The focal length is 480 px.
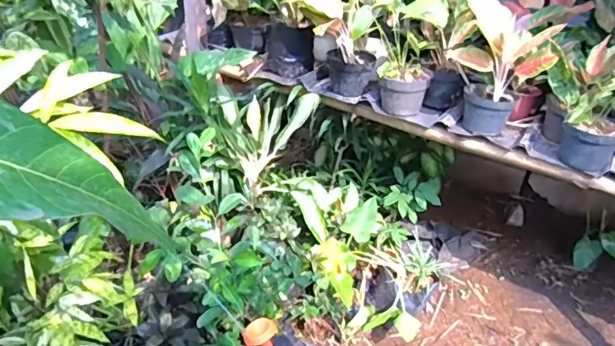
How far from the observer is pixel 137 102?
5.881ft

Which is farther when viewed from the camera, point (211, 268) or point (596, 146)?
point (596, 146)

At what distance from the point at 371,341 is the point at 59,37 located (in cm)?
147.3

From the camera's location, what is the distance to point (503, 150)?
1554mm

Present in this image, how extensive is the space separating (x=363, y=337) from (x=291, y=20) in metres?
1.299

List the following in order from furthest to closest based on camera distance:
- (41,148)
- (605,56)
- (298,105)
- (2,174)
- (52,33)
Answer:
1. (298,105)
2. (605,56)
3. (52,33)
4. (41,148)
5. (2,174)

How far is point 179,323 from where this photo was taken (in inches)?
53.05

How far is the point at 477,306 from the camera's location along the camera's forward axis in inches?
81.32

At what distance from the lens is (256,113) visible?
76.28 inches

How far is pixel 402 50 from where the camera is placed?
5.609 ft

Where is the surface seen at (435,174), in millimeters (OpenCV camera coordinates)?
(684, 10, 2512)

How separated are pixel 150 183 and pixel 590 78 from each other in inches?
63.63

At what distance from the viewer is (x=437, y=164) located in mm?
2484

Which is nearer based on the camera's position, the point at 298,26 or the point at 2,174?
the point at 2,174

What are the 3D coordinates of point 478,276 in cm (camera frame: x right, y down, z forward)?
(82.4, 49.9, 222.1)

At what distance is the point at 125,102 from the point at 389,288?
1.190 meters

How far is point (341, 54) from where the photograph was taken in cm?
184.4

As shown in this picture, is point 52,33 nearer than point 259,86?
Yes

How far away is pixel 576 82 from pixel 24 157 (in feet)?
5.331

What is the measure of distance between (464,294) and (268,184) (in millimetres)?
1005

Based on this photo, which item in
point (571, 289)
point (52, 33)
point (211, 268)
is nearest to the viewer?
point (211, 268)

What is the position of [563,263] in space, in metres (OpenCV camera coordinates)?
(1.310, 0.465, 2.337)

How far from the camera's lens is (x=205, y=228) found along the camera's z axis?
47.57 inches
